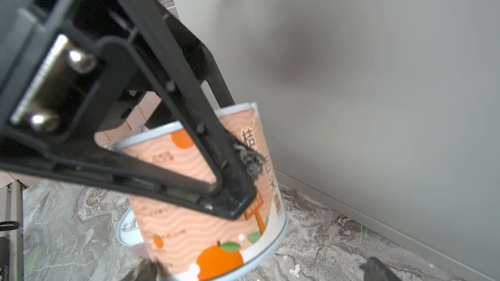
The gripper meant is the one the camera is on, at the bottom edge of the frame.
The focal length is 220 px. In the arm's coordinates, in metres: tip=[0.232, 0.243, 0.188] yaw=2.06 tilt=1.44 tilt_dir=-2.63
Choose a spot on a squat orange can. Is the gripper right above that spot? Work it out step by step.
Squat orange can: pixel (207, 250)
Spot straight below the gripper: (256, 269)
Error right in the picture ≈ -0.016 m
Error up in the picture ≈ 0.000 m
Picture right, in the arm's axes = (cos(yaw), sin(yaw)) = (cos(2.06), sin(2.06)) = (-0.470, 0.883)
Picture up, in the arm's axes = (-sin(yaw), cos(yaw)) = (-0.883, -0.470)
Move = error right × picture right + error up × picture up = -0.016 × (-0.470, 0.883) + 0.000 × (-0.883, -0.470) = (0.008, -0.014) m
New position = tip + move = (0.232, 0.243) + (0.008, -0.014) = (0.240, 0.229) m
Distance to move = √(0.008² + (-0.014)²) = 0.016 m
Lined up (within 0.02 m)? 0.016 < 0.02, so yes
